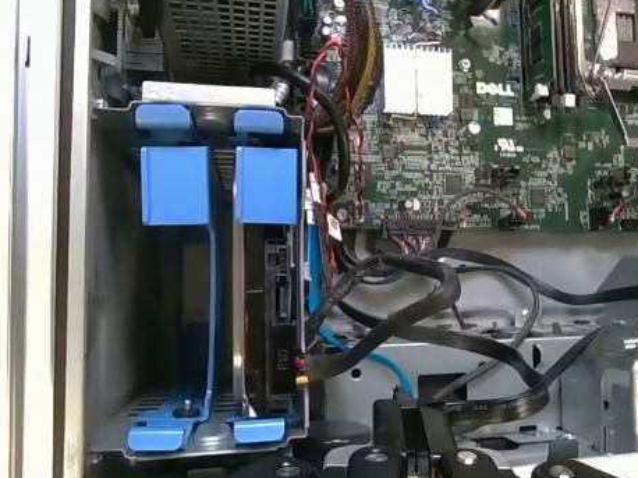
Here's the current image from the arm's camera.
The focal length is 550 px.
Which is closest to the camera between point (478,264) and the disk?
Answer:
the disk
